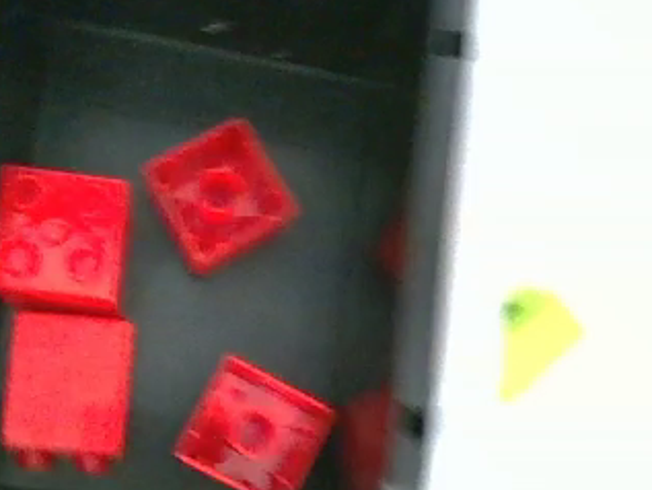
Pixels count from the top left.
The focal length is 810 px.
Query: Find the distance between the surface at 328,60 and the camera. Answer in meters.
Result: 0.263 meters
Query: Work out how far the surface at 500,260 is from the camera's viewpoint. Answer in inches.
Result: 10.6 inches
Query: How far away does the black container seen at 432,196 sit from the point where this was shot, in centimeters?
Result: 18.7 centimeters
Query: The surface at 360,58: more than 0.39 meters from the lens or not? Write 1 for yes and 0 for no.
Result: 0
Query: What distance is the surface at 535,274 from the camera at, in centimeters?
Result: 27.2 centimeters
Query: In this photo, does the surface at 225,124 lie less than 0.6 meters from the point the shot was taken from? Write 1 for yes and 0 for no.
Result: 1
